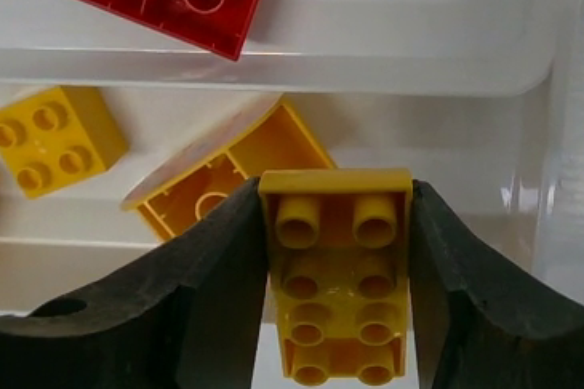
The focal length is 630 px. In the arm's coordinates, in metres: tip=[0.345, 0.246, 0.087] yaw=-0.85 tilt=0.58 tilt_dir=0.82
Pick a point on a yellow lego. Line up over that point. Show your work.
Yellow lego: at (336, 223)
Where the gripper would land: (338, 196)
Gap right in the picture ≈ 0.001 m
Gap up in the picture ≈ 0.000 m
Picture right, in the arm's axes = (cos(yaw), sin(yaw)) = (cos(-0.85), sin(-0.85)) = (0.660, -0.751)
Picture up, in the arm's axes = (-sin(yaw), cos(yaw)) = (0.751, 0.660)
Move = gap right × picture right + gap up × picture up = 0.001 × (0.660, -0.751) + 0.000 × (0.751, 0.660) = (0.001, -0.001) m
New position = tip + move = (0.345, 0.246) + (0.001, -0.001) = (0.346, 0.245) m
Length of the move = √(0.001² + (-0.001)²) = 0.001 m
Lined up already (within 0.02 m)? 0.001 < 0.02, so yes
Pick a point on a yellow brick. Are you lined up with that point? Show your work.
Yellow brick: at (58, 136)
Where the gripper would land: (338, 196)
Gap right in the picture ≈ -0.095 m
Gap up in the picture ≈ -0.003 m
Picture right, in the arm's axes = (cos(yaw), sin(yaw)) = (cos(-0.85), sin(-0.85)) = (0.660, -0.751)
Picture up, in the arm's axes = (-sin(yaw), cos(yaw)) = (0.751, 0.660)
Move = gap right × picture right + gap up × picture up = -0.095 × (0.660, -0.751) + (-0.003) × (0.751, 0.660) = (-0.065, 0.069) m
New position = tip + move = (0.345, 0.246) + (-0.065, 0.069) = (0.280, 0.315) m
Length of the move = √((-0.065)² + 0.069²) = 0.095 m
Lined up (within 0.02 m)? 0.095 ≥ 0.02, so no
